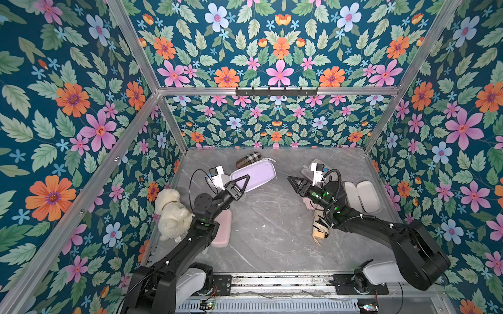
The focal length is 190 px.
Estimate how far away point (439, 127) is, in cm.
75.9
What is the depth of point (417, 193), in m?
0.88
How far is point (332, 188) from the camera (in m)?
0.65
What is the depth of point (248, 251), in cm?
84.2
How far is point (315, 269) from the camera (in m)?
0.80
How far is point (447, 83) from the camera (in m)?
0.72
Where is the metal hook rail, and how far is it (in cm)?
(252, 93), 93.6 cm
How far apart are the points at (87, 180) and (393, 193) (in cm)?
132.3
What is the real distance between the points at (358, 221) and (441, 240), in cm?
46.5
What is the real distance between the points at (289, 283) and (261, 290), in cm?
11.4
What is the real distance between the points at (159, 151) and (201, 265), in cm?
64.1
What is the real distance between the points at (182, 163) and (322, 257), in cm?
96.5
